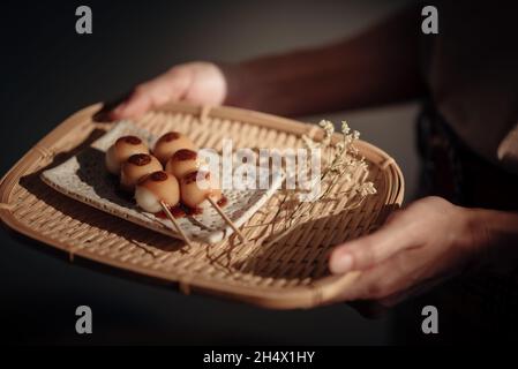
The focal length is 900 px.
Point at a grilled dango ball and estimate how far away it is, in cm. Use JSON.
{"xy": [157, 191], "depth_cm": 64.4}
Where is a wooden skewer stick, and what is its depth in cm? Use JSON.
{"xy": [175, 224], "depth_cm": 62.8}
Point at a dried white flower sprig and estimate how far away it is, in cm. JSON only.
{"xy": [330, 179], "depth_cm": 68.8}
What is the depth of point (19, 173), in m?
0.690
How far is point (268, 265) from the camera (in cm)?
60.4
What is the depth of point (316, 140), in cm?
72.4
